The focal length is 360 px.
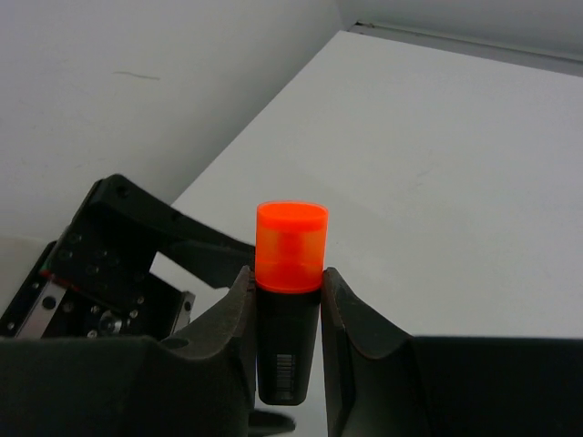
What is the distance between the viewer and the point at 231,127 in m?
0.765

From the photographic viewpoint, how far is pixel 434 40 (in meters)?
0.619

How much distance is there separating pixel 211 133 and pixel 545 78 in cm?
57.3

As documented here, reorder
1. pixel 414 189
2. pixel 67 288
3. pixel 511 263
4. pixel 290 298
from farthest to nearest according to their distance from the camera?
pixel 414 189 → pixel 511 263 → pixel 67 288 → pixel 290 298

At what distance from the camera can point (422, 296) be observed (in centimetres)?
39.4

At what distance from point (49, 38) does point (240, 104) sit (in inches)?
13.38

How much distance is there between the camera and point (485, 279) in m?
0.377

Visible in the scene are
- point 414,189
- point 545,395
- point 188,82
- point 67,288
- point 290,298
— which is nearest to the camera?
point 545,395

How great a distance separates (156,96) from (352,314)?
25.80 inches

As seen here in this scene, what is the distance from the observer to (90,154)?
614 millimetres

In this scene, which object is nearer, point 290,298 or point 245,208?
point 290,298

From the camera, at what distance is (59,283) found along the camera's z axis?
16.9 cm

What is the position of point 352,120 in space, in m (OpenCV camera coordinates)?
(0.090, -0.161, 0.574)

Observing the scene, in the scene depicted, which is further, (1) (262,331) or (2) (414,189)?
(2) (414,189)

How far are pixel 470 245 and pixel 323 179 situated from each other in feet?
0.734

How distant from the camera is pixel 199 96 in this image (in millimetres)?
690

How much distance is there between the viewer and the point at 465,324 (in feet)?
1.190

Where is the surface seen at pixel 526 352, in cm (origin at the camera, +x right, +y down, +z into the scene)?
(2.2, 1.2, 3.4)

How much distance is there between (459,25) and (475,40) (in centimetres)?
4.1

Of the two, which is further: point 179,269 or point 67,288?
point 179,269

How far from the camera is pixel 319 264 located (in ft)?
0.448

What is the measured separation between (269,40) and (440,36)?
12.93 inches

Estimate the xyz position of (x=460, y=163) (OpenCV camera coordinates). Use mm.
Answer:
(211, -74, 457)
